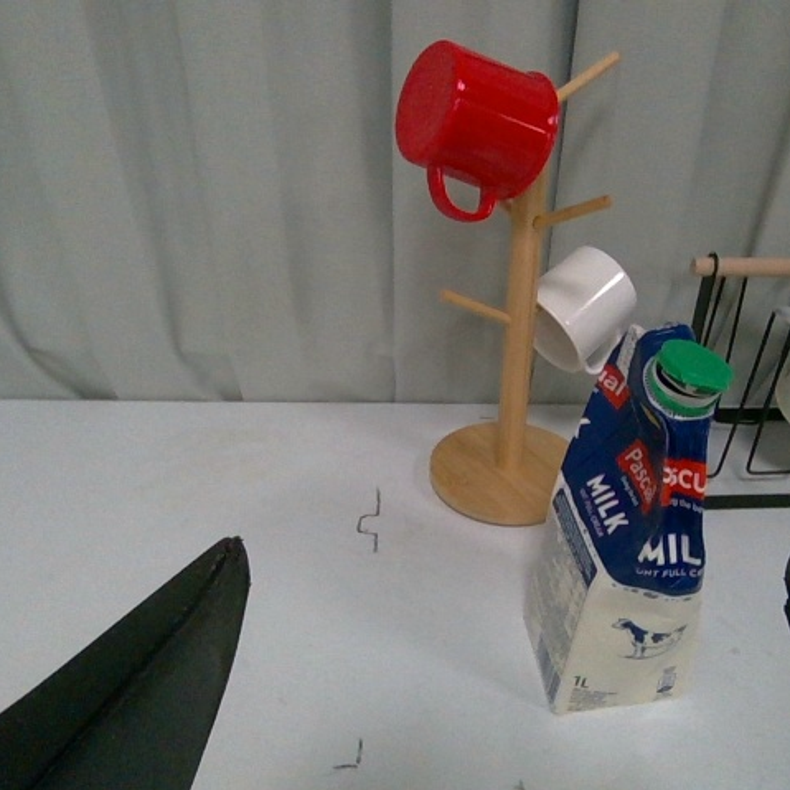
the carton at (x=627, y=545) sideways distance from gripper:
3.0 inches to the right
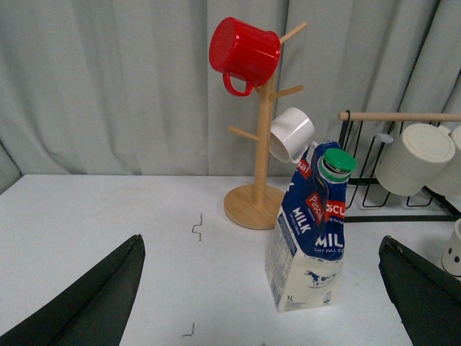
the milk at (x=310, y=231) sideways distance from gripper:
3.0 inches to the right
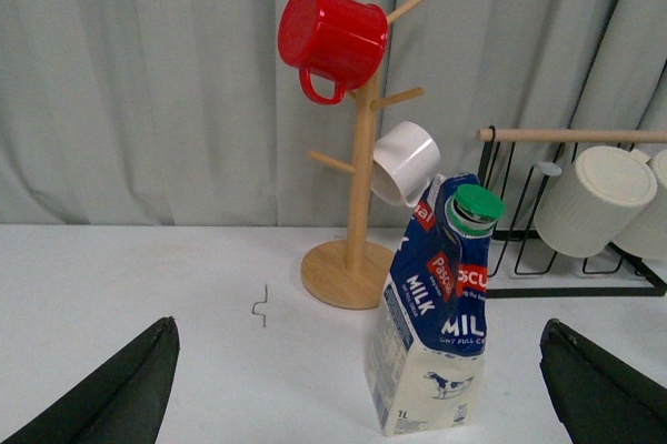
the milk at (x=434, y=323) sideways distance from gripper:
3.0 inches to the right
